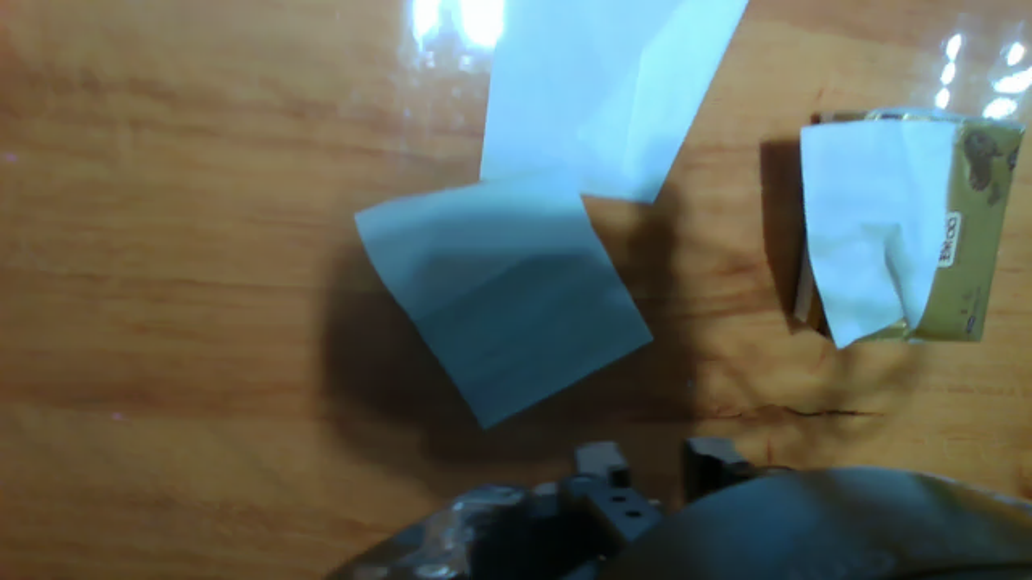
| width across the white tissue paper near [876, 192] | 0.07 meters |
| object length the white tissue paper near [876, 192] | 0.10 meters |
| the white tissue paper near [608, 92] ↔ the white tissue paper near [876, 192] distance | 0.14 meters |
